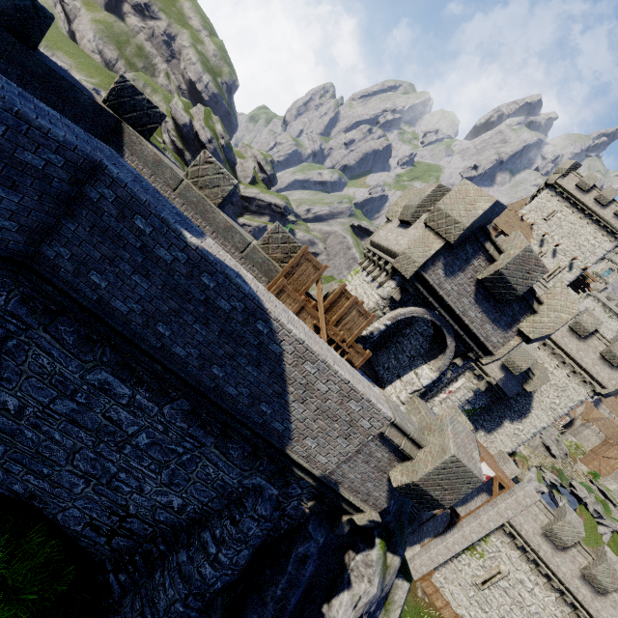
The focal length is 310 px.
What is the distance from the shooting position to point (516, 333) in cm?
1177

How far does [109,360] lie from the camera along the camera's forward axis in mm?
7352

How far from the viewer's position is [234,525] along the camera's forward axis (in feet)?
28.6

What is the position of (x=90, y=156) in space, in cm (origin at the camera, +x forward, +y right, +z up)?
(540, -382, 266)

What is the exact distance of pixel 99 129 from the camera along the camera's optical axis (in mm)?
8641

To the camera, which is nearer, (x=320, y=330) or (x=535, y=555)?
(x=320, y=330)

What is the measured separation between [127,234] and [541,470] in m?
64.2

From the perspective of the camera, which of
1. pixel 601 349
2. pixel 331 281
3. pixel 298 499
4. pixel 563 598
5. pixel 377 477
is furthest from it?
pixel 331 281

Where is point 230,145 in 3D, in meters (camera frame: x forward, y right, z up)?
(58.81, -14.98, 31.15)

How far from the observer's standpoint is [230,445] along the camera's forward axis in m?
8.33

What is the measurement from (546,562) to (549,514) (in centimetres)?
311

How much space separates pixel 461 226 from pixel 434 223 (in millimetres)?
903

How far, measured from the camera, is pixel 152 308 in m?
6.48

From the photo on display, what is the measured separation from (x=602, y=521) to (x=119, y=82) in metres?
70.9

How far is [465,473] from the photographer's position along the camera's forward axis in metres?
7.55

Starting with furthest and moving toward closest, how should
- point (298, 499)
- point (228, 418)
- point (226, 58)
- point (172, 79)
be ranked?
point (226, 58), point (172, 79), point (298, 499), point (228, 418)

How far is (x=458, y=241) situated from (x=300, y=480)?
893cm

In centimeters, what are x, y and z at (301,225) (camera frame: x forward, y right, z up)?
(7662, -180, 2071)

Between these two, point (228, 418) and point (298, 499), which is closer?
point (228, 418)

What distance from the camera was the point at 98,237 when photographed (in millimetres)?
5961

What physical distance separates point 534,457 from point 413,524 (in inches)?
1378

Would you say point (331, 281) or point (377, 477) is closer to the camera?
point (377, 477)

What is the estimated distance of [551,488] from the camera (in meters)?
47.1
